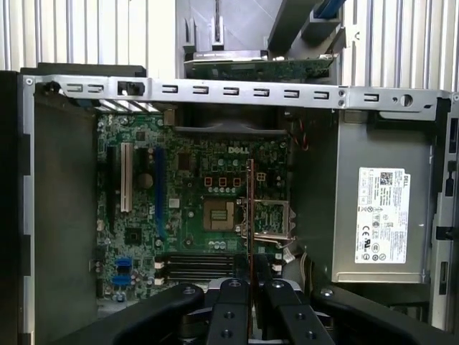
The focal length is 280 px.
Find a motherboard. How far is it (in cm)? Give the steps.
Pixel: (173, 187)
Edge pixels: (98, 207), (291, 210)
Apparent size = √((291 − 98)² + (210 − 207)²) = 193 px
Physical size ≈ 24.7 cm
Depth = focal length × physical size ÷ apparent size = 280 × 24.7 ÷ 193 = 35.8 cm
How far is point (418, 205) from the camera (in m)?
0.228
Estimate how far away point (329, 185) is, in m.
0.239
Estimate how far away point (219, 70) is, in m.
0.311
